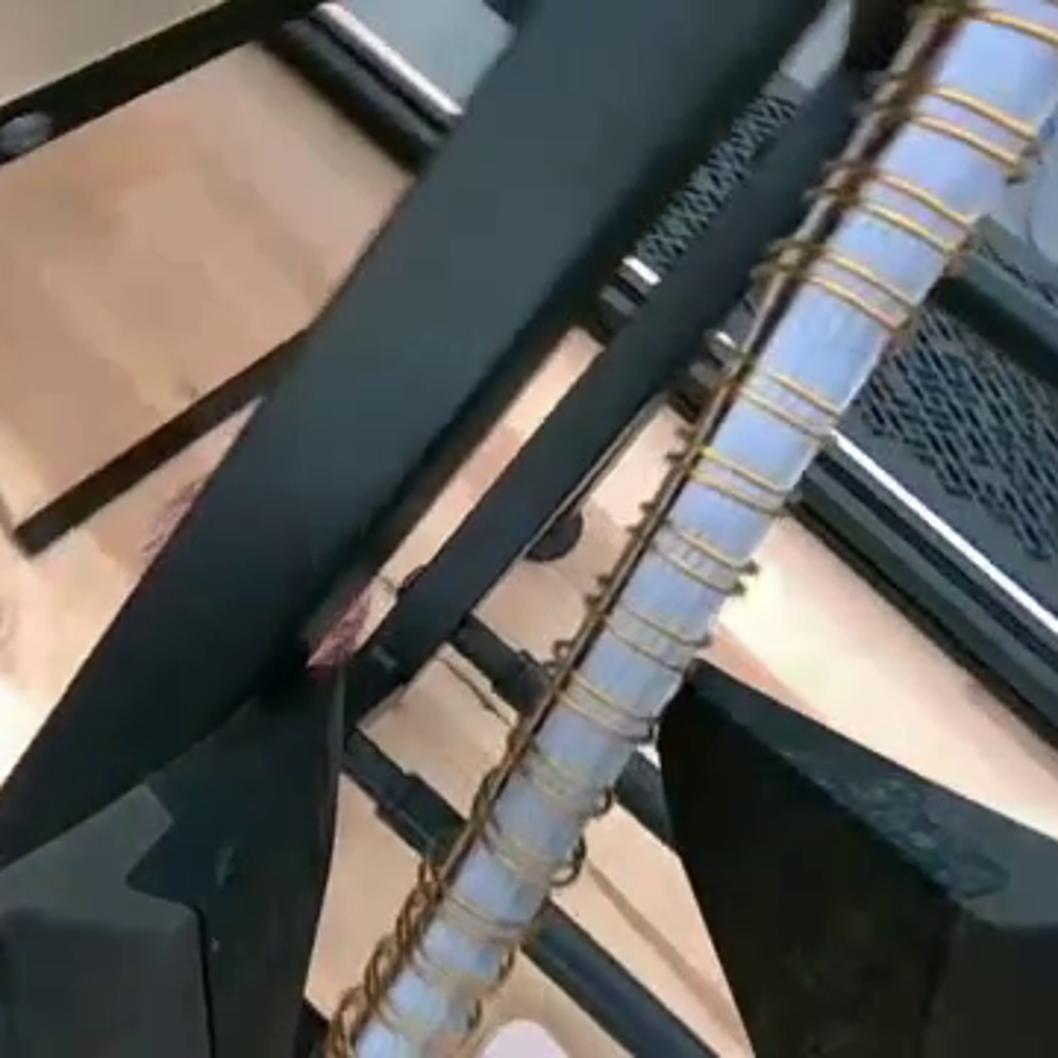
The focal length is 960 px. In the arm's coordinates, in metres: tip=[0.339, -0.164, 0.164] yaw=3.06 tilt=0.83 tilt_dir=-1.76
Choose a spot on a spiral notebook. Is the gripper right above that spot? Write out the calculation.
Spiral notebook: pixel (697, 559)
Going straight down, the gripper lands at: (380, 878)
Error right in the image ≈ 0.011 m
Error up in the image ≈ 0.003 m
Image right, in the arm's axes = (cos(yaw), sin(yaw)) = (cos(3.06), sin(3.06)) = (-0.997, 0.082)
Image up, in the arm's axes = (-sin(yaw), cos(yaw)) = (-0.082, -0.997)
Move = error right × image right + error up × image up = 0.011 × (-0.997, 0.082) + 0.003 × (-0.082, -0.997) = (-0.011, -0.002) m
Goal = tip + move = (0.339, -0.164) + (-0.011, -0.002) = (0.328, -0.166) m
Length of the move = √((-0.011)² + (-0.002)²) = 0.011 m
Lined up (within 0.02 m)? 0.011 < 0.02, so yes
